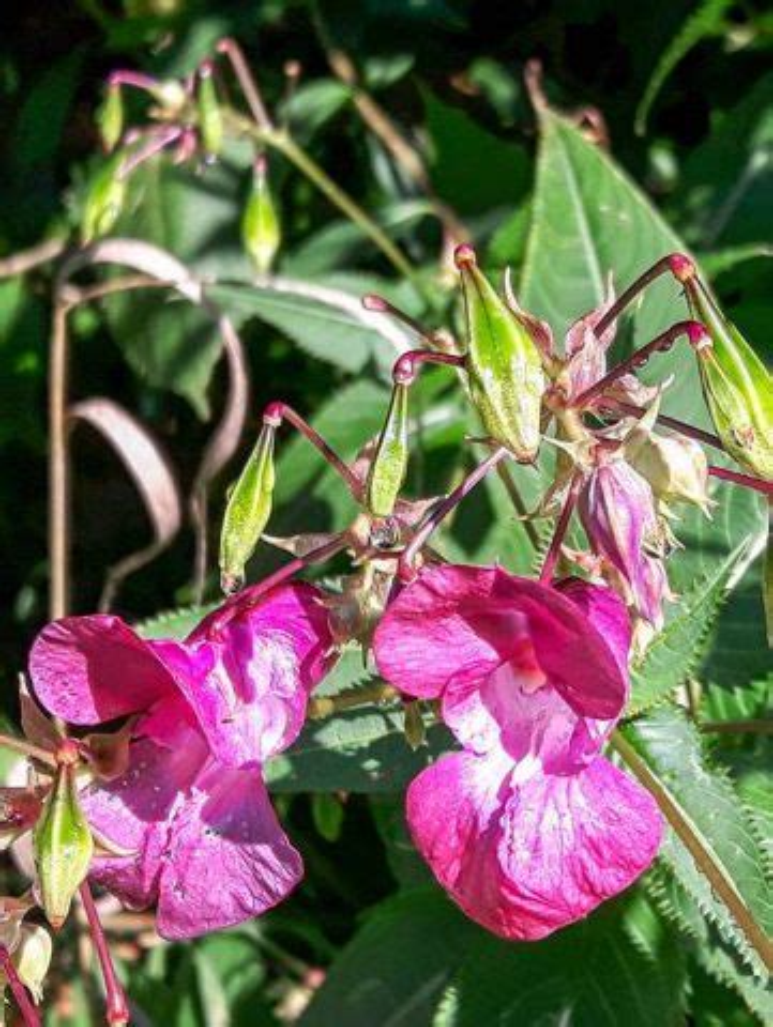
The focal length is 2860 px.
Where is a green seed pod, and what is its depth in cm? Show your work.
Location: (502, 364)
Edge pixels: (467, 247), (527, 461)
Span in pixels = √((527 − 467)² + (461 − 247)²) = 222 px
Actual span ≈ 2.0 cm
Distance = focal length × actual span ÷ span in pixels = 2860 × 2.0 ÷ 222 = 25.8 cm
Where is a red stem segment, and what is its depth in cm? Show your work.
Location: (444, 512)
Edge pixels: (399, 576), (502, 446)
Span in pixels = √((502 − 399)² + (576 − 446)²) = 166 px
Actual span ≈ 1.5 cm
Distance = focal length × actual span ÷ span in pixels = 2860 × 1.5 ÷ 166 = 25.8 cm
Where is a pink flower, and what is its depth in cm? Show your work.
Location: (521, 743)
Edge pixels: (482, 568), (555, 927)
Span in pixels = √((555 − 482)² + (927 − 568)²) = 366 px
Actual span ≈ 3.5 cm
Distance = focal length × actual span ÷ span in pixels = 2860 × 3.5 ÷ 366 = 27.3 cm
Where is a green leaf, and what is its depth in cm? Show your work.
Location: (600, 247)
Edge pixels: (540, 114), (692, 422)
Span in pixels = √((692 − 540)² + (422 − 114)²) = 343 px
Actual span ≈ 4.3 cm
Distance = focal length × actual span ÷ span in pixels = 2860 × 4.3 ÷ 343 = 35.9 cm
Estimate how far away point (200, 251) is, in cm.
44.2
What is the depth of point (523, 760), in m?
0.276
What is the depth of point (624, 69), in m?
0.462
